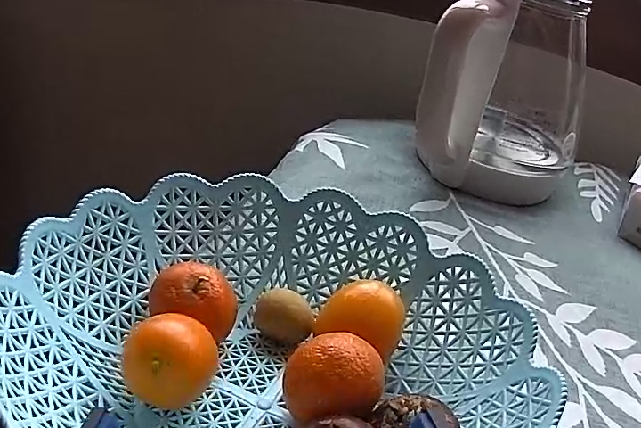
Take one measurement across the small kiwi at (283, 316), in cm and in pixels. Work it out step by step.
Physical span: about 2.6 cm
Endpoints: (273, 343), (294, 291)
Span in pixels = sqrt((294 - 273)^2 + (343 - 291)^2) = 56 px
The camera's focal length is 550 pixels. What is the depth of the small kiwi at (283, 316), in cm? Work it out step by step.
Depth = focal length * physical span / span in pixels = 550 * 2.6 / 56 = 25.5 cm
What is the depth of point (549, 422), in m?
0.17
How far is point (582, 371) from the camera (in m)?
0.27
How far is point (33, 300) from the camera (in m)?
0.20
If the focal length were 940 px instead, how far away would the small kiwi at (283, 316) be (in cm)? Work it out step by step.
Depth = focal length * physical span / span in pixels = 940 * 2.6 / 56 = 43.6 cm
